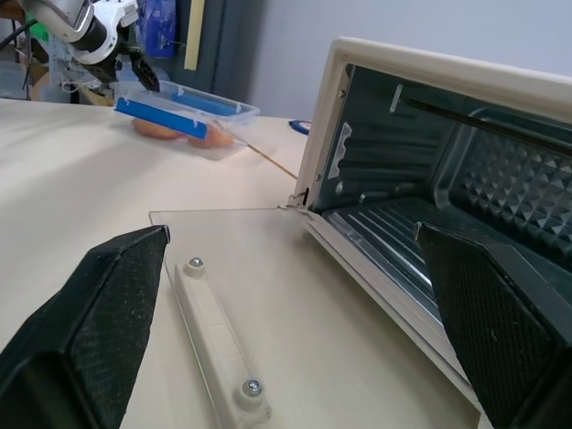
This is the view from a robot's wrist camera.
Operator: Has the white bar handle at (216,357) got more than 34 centimeters of space between it and the camera? Format: JSON
Robot: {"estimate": false}
Operator: Tell me how far into the scene the point at (439,359) sits, measured from the camera. (in cm) Format: JSON
Robot: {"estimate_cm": 22.5}
Operator: Guess how far the point at (537,246) is from the lens. (in cm) Format: JSON
Robot: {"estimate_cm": 36.0}
